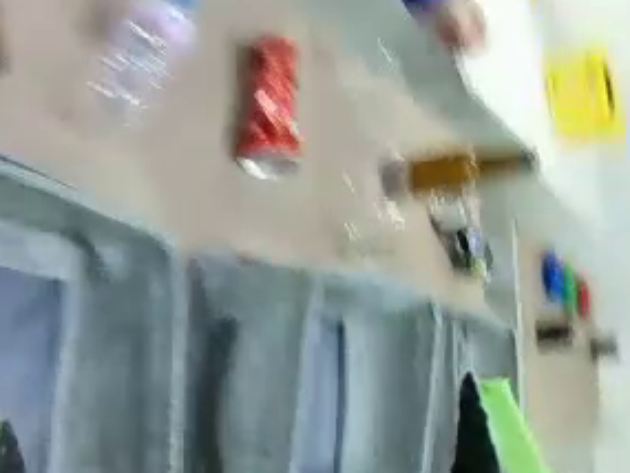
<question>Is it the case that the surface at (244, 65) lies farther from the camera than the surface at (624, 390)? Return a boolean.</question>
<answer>False</answer>
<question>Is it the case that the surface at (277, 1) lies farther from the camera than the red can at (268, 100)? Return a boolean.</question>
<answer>True</answer>
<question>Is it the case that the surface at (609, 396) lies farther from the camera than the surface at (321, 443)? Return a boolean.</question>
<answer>True</answer>
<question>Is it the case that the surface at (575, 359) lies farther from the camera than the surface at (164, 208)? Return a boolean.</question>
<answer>True</answer>
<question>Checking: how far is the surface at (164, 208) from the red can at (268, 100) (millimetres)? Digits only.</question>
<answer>160</answer>
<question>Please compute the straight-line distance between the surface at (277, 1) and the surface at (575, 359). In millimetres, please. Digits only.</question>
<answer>2309</answer>
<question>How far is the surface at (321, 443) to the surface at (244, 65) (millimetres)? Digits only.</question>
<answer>373</answer>
